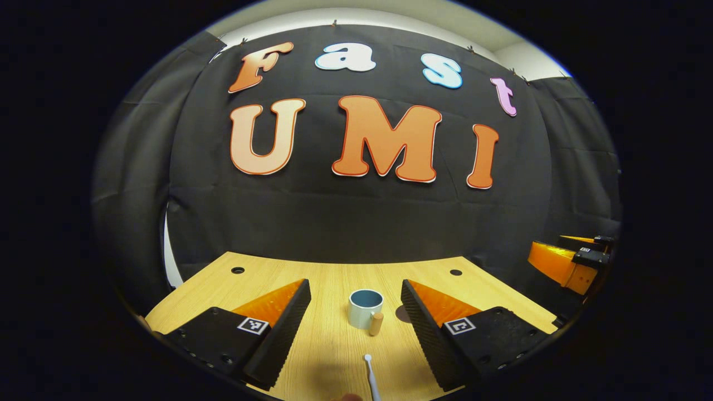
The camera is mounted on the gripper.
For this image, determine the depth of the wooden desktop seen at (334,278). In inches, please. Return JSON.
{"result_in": 20.9}
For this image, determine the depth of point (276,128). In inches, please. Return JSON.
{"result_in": 19.6}
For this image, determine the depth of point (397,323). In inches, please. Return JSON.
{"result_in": 12.6}
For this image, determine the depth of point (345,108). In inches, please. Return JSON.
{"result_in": 19.6}
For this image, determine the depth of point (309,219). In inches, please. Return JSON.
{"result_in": 22.8}
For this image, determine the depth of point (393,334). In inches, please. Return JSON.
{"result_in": 11.1}
